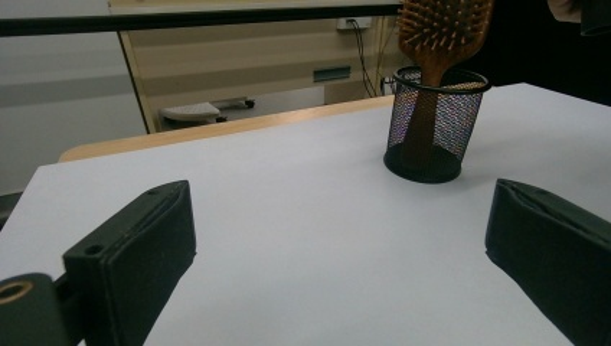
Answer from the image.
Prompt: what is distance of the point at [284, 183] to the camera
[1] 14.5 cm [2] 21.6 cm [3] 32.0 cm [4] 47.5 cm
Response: [3] 32.0 cm

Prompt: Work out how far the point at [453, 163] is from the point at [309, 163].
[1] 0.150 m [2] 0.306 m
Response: [1] 0.150 m

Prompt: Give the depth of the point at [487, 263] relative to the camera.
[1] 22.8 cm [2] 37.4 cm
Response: [1] 22.8 cm

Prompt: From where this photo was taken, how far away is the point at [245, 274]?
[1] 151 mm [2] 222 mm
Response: [2] 222 mm

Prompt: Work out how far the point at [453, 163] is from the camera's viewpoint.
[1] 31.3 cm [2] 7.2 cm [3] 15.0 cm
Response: [1] 31.3 cm

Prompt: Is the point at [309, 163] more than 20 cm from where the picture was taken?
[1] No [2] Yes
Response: [2] Yes

